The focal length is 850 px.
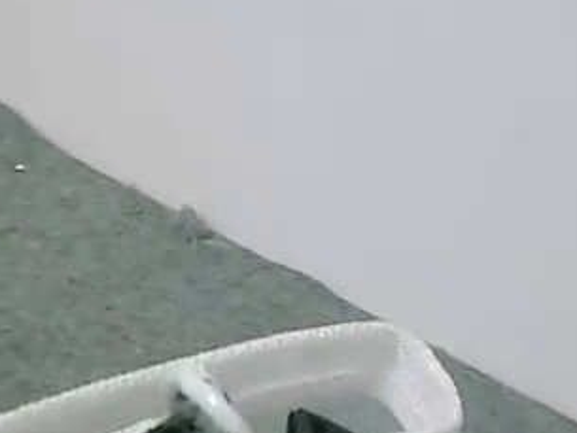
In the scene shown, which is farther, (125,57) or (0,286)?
(125,57)

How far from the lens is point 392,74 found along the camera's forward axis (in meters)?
0.505

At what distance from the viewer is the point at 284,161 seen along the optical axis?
0.569 m

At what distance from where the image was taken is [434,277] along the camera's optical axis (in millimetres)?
520

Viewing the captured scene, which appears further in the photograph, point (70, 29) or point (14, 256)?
point (70, 29)

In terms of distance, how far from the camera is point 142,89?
2.065 ft

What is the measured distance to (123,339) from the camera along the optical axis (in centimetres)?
46.2

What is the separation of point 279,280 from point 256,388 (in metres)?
0.391

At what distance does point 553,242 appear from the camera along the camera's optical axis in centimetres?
47.3

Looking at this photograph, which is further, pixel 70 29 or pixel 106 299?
pixel 70 29

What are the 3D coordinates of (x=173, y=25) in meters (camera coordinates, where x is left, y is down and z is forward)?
(0.079, -0.131, 0.594)

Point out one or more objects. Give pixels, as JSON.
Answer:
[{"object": "pouch", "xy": [332, 363]}]

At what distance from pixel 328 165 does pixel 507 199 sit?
0.122m

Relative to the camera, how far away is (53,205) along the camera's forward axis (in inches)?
22.60

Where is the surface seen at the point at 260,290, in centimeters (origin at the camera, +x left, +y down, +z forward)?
(1.7, 4.5, 52.3)

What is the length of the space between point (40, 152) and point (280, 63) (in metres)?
0.206

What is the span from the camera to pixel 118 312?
0.481 metres

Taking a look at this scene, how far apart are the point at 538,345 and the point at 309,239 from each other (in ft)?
0.540
